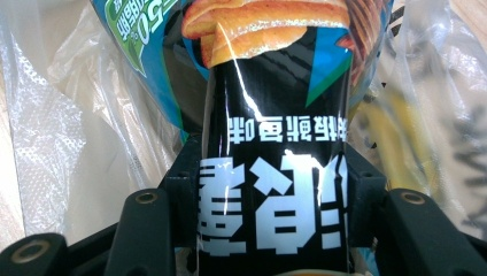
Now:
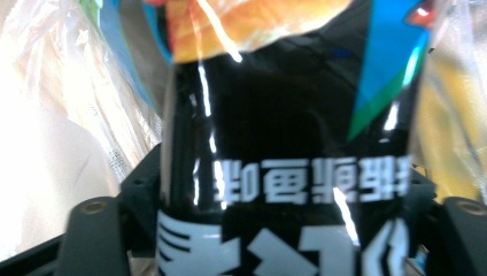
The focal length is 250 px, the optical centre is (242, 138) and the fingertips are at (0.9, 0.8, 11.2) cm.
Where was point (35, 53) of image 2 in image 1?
[73, 77]
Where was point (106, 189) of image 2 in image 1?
[126, 186]
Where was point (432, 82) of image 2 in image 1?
[386, 109]
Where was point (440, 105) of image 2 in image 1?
[393, 127]
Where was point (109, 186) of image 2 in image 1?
[129, 184]
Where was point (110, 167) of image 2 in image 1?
[131, 168]
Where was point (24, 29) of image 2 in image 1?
[71, 58]
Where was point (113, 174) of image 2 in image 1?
[133, 174]
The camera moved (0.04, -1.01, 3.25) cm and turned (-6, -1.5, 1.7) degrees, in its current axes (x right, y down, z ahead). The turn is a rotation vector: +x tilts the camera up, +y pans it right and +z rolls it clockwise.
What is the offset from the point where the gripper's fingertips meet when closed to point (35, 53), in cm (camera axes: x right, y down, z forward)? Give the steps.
Same point in image 1: (73, 77)
Lens distortion: small
With the camera's turn undone = (73, 77) rotated by (6, 1.5, -1.7) degrees = (75, 55)
Shift in x = 75 - 35 = 40 px
Pixels from centre = 75 - 242 = -167 px
Depth = (focal length * move right - pixels from centre * move ahead) / shift = (250 * 0.04 - (-167) * 3.25) / 40 = (10 - (-542.75)) / 40 = 552.75 / 40 = 13.8 cm
Right of the camera: about -11.6 cm
Down from the camera: about -4.7 cm
Offset = (right, down, depth) - fingertips = (-11.6, -4.7, 13.8) - (0.9, 0.8, 11.2) = (-12.5, -5.5, 2.6) cm
Between the fingers? no
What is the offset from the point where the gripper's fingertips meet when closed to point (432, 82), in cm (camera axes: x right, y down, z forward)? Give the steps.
Same point in image 1: (386, 109)
Lens distortion: small
With the camera's turn undone = (386, 109) rotated by (6, 1.5, -1.7) degrees = (396, 77)
Shift in x = 396 - 432 = -36 px
Pixels from centre = 396 - 242 = 154 px
Depth = (focal length * move right - pixels from centre * move ahead) / shift = (250 * 0.04 - 154 * 3.25) / (-36) = (10 - 500.5) / (-36) = -490.5 / (-36) = 13.6 cm
Right of the camera: about 10.5 cm
Down from the camera: about -3.1 cm
Offset = (right, down, depth) - fingertips = (10.5, -3.1, 13.6) - (0.9, 0.8, 11.2) = (9.6, -3.9, 2.4) cm
Between the fingers? no
